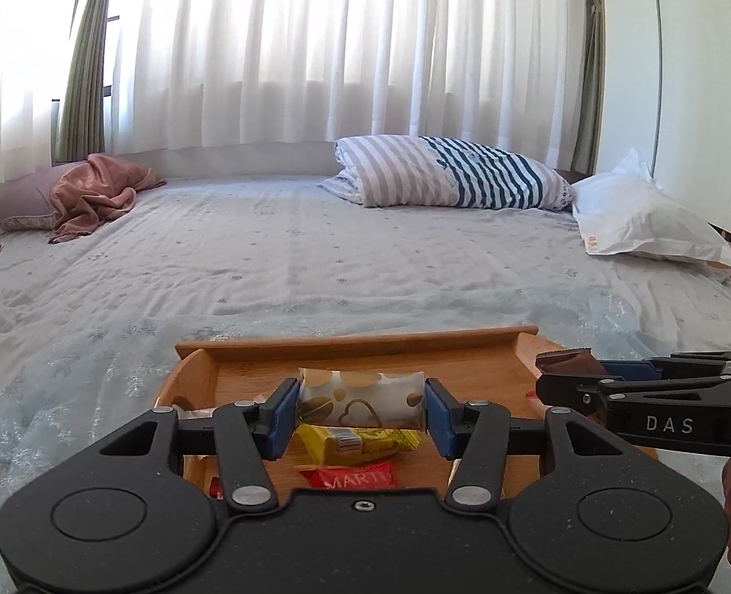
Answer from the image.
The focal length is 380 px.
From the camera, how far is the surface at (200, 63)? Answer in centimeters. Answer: I'd estimate 119.8 centimeters.
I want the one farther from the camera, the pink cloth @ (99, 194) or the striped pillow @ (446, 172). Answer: Looks like the striped pillow.
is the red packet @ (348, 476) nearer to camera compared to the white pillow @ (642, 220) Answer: Yes.
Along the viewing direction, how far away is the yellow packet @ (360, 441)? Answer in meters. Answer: Close to 0.231 meters.
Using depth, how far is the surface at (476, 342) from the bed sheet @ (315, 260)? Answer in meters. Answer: Estimated: 0.322 meters.
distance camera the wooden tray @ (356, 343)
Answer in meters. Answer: Looks like 0.350 meters.
